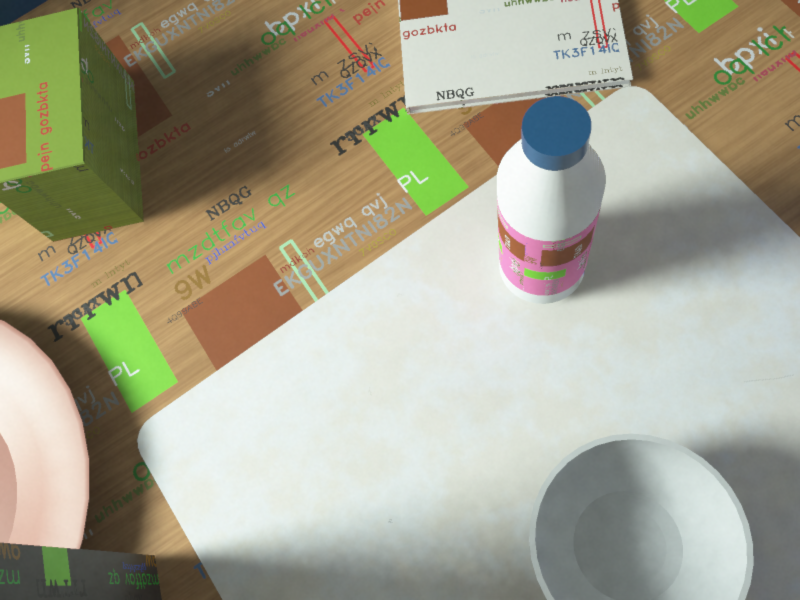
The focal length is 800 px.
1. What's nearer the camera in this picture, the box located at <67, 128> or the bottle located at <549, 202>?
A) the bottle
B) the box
A)
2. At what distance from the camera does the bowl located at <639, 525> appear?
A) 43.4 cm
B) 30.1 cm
A)
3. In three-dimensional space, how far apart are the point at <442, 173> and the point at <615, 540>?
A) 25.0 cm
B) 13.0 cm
A)
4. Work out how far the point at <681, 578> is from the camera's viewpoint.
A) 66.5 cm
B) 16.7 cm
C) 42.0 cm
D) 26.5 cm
C)
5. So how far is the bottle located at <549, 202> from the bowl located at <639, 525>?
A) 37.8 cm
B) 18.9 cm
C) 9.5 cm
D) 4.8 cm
B)
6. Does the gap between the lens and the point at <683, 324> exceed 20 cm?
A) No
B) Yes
B)
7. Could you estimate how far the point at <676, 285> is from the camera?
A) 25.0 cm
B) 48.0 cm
B)
